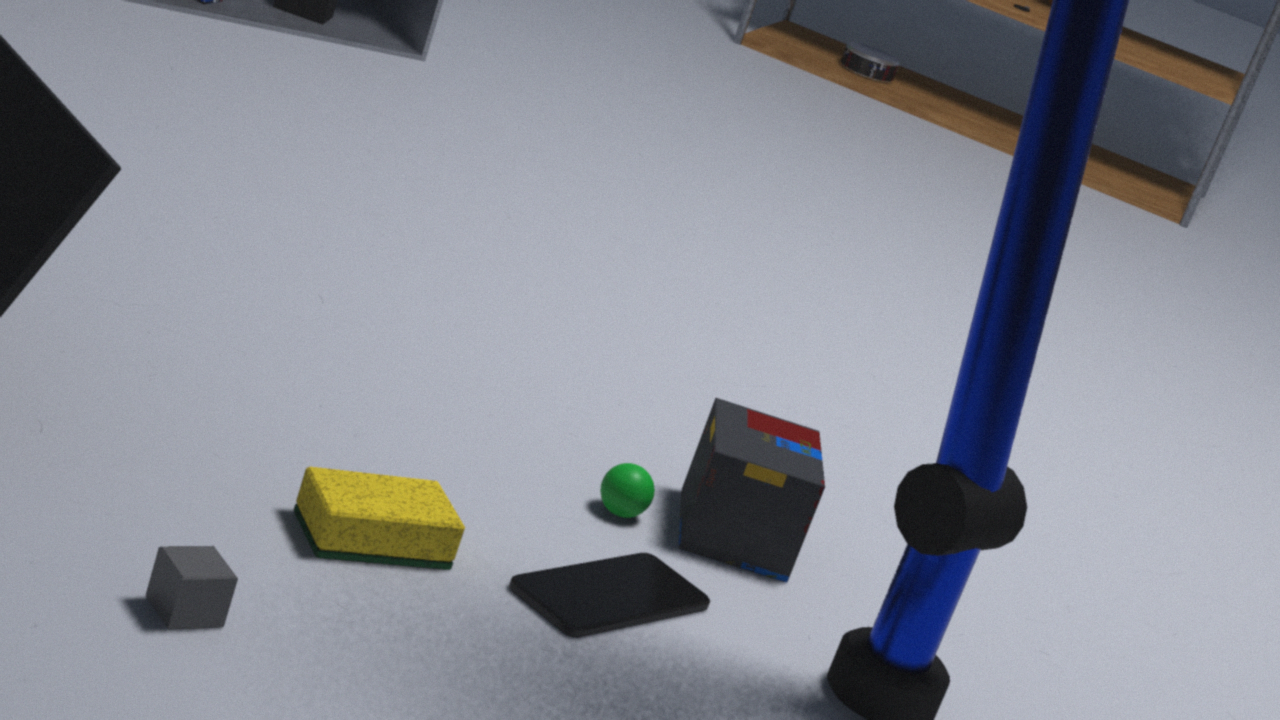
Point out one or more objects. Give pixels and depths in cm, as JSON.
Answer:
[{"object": "sponge", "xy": [378, 519], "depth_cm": 138.7}, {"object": "phone", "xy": [608, 594], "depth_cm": 145.0}]

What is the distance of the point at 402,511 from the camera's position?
1404 mm

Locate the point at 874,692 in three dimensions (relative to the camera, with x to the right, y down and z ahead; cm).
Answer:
(15.3, 21.6, 141.5)

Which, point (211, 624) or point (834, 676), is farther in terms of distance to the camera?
point (834, 676)

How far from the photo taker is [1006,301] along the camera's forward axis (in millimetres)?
1353

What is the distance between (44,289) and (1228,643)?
38.03 inches

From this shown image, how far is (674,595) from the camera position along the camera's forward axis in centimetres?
148.1

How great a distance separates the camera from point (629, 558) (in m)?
1.51

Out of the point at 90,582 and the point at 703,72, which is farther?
the point at 703,72

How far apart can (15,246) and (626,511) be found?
479 millimetres

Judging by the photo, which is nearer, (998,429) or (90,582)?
(90,582)

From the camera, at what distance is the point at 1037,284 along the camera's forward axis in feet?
4.43

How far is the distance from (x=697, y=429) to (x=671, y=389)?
2.93 inches

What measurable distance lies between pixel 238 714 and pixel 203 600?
0.09 metres

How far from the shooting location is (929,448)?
192.9 cm

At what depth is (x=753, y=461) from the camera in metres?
1.55

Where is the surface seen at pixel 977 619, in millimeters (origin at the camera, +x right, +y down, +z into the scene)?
(253, 194, 1627)

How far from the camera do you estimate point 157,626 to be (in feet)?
4.10
